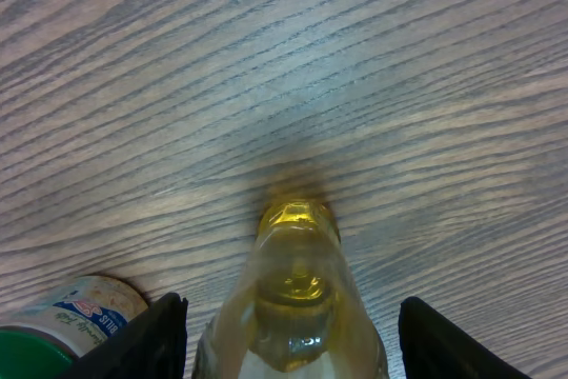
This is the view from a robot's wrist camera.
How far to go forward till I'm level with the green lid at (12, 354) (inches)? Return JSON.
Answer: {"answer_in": 0.6}
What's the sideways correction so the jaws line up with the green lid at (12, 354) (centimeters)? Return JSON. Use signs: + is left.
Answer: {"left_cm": 10.5}
